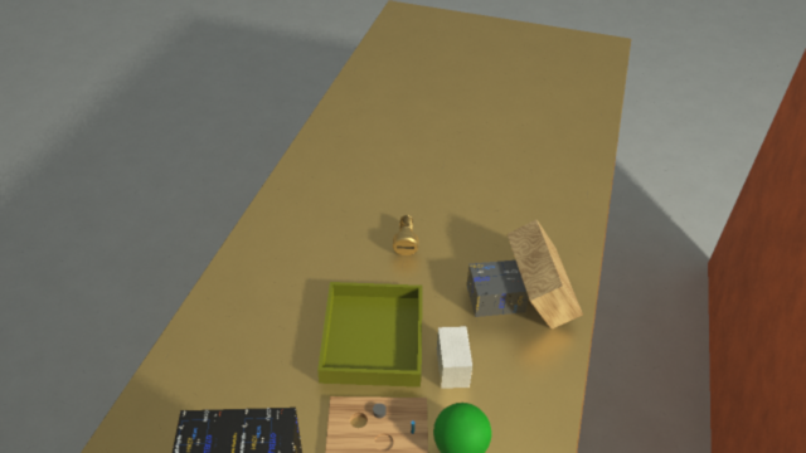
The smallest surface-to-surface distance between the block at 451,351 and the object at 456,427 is 49 millimetres.
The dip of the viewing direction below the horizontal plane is 44 deg.
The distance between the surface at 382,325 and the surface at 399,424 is 155 millimetres.
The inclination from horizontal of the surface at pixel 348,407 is 1 deg.
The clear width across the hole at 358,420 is 21 millimetres.
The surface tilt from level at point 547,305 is 90 deg.
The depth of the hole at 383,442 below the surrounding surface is 3 millimetres.
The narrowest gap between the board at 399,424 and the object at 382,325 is 21 millimetres.
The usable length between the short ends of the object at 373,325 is 137 millimetres.
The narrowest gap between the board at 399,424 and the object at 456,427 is 12 millimetres.
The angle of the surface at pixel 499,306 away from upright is 0 deg.
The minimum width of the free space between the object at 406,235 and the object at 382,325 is 80 millimetres.
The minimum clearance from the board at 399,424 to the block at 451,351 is 27 millimetres.
